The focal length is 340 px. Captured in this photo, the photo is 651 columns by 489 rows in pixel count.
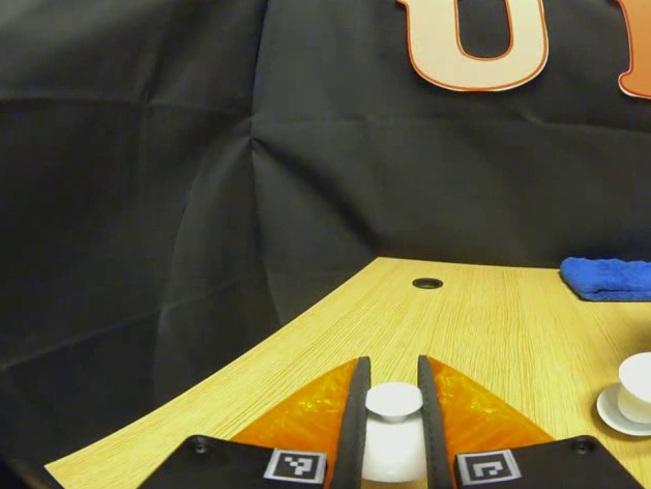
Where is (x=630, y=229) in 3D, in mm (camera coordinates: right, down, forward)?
(566, -24, 424)

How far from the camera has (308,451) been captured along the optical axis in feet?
0.26

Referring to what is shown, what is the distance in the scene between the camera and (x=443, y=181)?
582mm

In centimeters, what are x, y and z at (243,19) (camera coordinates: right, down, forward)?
(-21.3, -54.9, 55.6)

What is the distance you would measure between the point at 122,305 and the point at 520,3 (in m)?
0.93

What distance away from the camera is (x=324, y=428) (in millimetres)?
93

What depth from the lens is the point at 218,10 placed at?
49.8 cm

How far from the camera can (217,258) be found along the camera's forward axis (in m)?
0.65

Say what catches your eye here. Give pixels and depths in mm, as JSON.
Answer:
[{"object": "white lid", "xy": [393, 432], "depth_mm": 95}, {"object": "folded blue cloth", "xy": [644, 278], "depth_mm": 362}, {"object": "table", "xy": [492, 324], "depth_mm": 374}]

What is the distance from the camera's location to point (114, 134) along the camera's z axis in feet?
1.37

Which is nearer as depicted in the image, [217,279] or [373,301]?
[373,301]

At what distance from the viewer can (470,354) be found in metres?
0.31

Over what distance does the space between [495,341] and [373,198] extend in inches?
16.12

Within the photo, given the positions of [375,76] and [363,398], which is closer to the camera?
[363,398]

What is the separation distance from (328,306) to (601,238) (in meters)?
0.53

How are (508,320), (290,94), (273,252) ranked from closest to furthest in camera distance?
(508,320) → (290,94) → (273,252)

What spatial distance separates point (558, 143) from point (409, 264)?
397 millimetres

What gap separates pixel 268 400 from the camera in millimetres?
257
